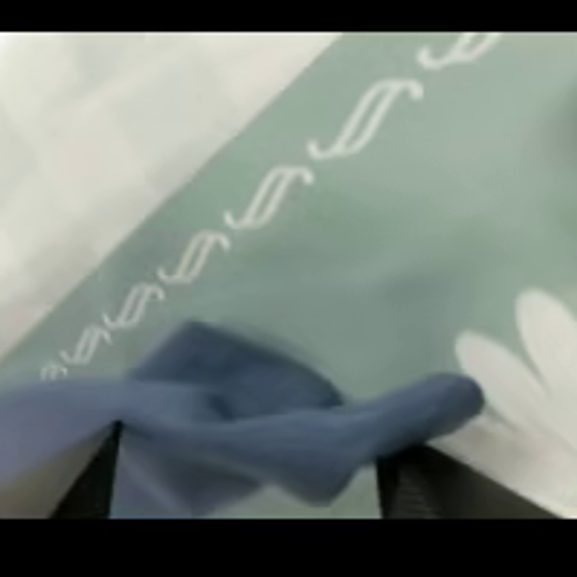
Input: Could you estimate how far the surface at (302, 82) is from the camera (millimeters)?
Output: 181 mm
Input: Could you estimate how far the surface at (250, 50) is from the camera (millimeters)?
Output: 187 mm
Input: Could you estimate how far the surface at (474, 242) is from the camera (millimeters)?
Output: 173 mm
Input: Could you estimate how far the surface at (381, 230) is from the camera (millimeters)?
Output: 184 mm
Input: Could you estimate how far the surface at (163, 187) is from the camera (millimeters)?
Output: 216 mm
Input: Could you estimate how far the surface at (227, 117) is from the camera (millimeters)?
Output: 197 mm
